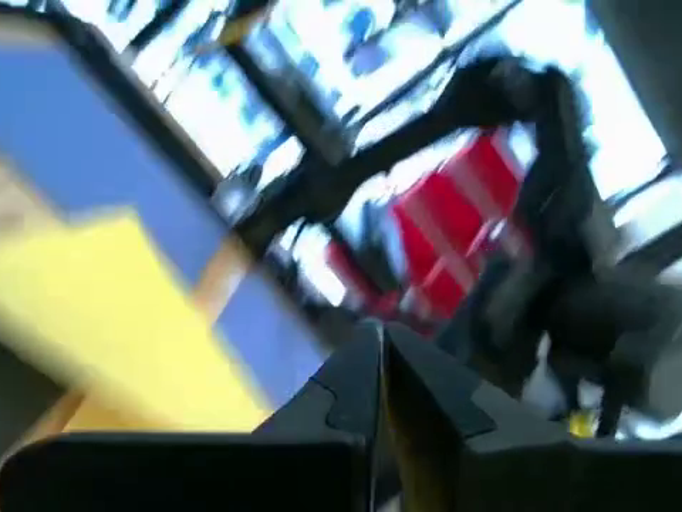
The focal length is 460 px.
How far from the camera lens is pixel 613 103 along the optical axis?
2.931 meters

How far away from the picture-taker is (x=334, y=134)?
1.062 m

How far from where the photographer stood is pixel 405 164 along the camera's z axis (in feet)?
1.927

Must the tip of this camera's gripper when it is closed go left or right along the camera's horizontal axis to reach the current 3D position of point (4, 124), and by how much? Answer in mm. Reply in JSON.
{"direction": "left", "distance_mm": 311}

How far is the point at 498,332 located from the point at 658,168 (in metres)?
3.377

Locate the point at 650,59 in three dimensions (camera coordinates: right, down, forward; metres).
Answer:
(1.863, -1.188, 2.832)

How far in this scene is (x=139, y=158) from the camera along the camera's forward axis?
22.67 inches

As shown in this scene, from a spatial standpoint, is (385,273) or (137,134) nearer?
(137,134)

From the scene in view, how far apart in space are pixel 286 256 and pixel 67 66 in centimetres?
38.1

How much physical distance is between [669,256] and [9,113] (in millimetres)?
823

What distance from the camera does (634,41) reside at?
281.5 cm

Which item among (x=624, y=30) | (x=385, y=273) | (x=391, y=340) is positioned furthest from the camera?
(x=624, y=30)

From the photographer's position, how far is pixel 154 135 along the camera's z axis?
0.624m

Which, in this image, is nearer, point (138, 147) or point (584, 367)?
point (584, 367)

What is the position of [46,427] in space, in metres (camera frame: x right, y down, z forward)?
(-0.186, 0.108, 0.279)

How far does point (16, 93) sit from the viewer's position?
0.441 meters

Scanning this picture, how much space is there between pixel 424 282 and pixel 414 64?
1.322m

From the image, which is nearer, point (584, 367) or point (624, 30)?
point (584, 367)

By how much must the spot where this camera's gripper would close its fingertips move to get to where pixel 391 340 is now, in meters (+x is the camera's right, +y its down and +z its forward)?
(0.004, -0.004, -0.019)

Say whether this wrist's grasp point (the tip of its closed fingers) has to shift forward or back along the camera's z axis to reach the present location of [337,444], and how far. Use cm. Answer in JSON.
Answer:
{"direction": "back", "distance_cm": 7.6}

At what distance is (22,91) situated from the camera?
0.449 m

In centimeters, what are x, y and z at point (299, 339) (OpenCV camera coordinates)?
(-6.2, 12.1, 66.9)

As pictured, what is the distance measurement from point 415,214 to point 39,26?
239.1 centimetres

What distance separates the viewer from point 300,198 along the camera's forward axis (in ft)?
2.073

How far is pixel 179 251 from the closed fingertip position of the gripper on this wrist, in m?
0.469

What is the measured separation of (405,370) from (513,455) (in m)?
0.037

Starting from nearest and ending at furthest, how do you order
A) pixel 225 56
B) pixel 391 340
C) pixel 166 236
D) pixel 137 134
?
1. pixel 391 340
2. pixel 166 236
3. pixel 137 134
4. pixel 225 56
